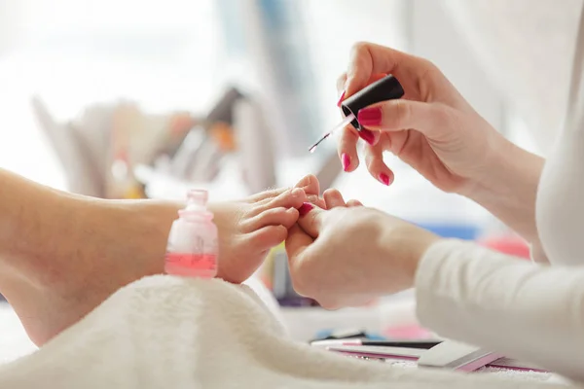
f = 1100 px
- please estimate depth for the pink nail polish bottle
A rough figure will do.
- About 24 inches.
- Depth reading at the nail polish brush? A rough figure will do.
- About 27 inches.
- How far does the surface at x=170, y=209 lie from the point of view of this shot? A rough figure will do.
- 28 inches, roughly.
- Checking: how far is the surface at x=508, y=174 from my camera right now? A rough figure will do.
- I'd say 29 inches.
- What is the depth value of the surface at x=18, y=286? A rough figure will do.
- 27 inches, roughly.
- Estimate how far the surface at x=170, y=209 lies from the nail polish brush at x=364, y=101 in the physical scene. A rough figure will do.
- Best guess: 6 inches.
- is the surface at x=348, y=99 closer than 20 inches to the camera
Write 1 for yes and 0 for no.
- 0
